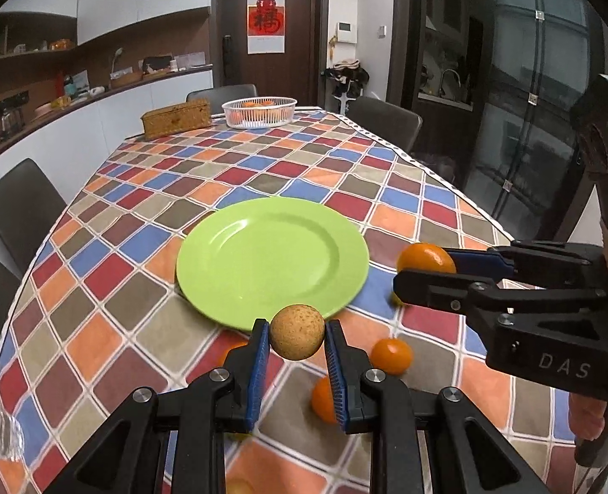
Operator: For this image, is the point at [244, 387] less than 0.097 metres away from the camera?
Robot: Yes
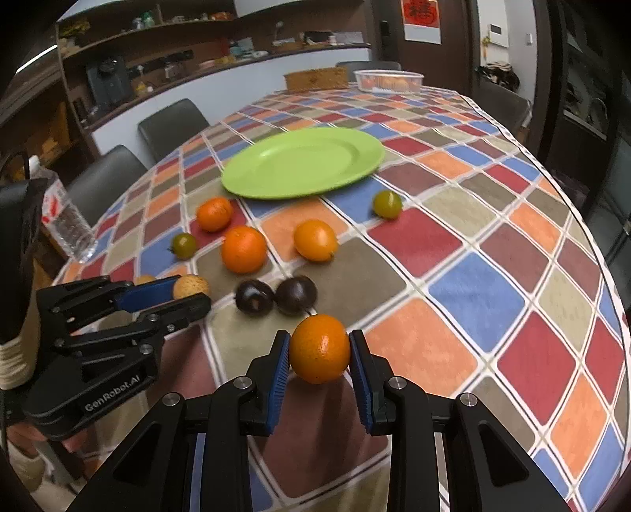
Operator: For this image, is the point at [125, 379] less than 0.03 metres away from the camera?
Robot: No
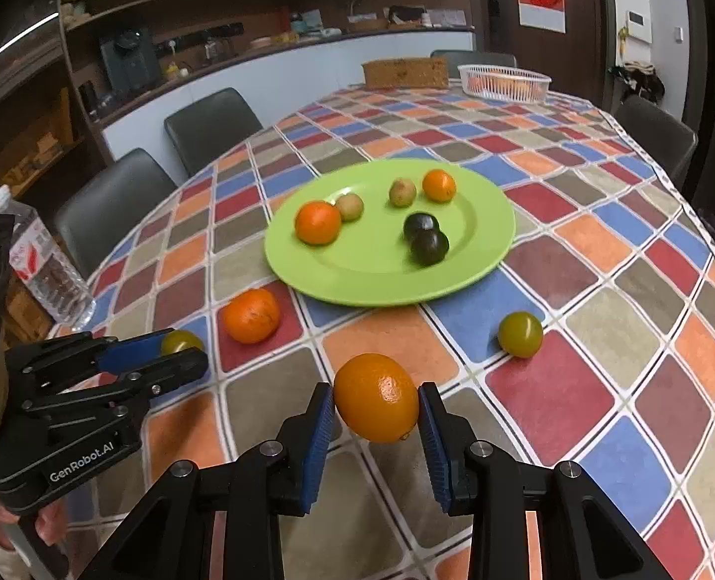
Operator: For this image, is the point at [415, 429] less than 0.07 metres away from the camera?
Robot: No
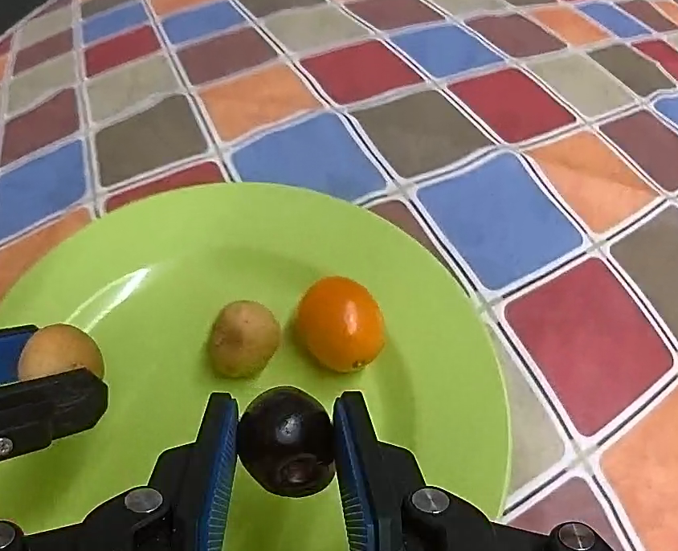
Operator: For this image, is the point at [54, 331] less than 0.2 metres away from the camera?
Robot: Yes
